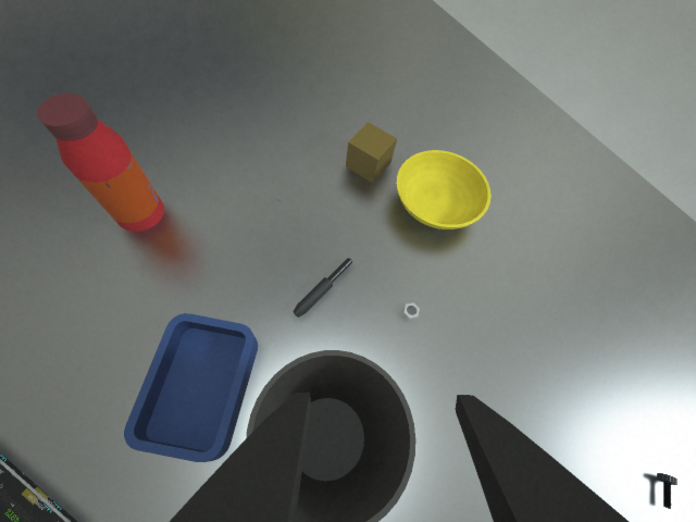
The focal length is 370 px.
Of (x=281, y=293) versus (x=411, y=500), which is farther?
(x=281, y=293)

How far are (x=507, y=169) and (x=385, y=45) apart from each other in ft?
0.784

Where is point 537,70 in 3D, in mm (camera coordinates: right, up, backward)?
(847, 852, -1640)

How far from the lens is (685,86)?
1.673 meters

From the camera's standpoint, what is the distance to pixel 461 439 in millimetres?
281

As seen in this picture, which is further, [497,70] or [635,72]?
[635,72]

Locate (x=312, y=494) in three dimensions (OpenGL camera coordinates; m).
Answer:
(-0.021, -0.142, -0.223)

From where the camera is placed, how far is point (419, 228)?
364 mm

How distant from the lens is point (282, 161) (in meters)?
0.388

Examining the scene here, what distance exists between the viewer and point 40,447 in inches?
10.14

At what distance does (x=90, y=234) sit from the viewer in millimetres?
333

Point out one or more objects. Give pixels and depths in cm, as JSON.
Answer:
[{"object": "bowl", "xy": [443, 189], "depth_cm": 38.3}, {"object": "bottle", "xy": [101, 162], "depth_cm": 26.4}, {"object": "tray", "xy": [193, 389], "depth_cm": 27.9}, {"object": "bolt", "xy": [667, 487], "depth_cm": 27.2}, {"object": "cube", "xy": [370, 151], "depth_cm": 35.7}, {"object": "nut", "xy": [412, 307], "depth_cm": 32.3}]

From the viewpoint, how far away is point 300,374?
0.720 ft

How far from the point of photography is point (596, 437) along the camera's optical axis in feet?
0.951

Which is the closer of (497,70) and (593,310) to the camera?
(593,310)

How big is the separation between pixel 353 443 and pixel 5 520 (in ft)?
0.735

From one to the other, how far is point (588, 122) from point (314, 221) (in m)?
1.632

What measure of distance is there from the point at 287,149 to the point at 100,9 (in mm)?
338
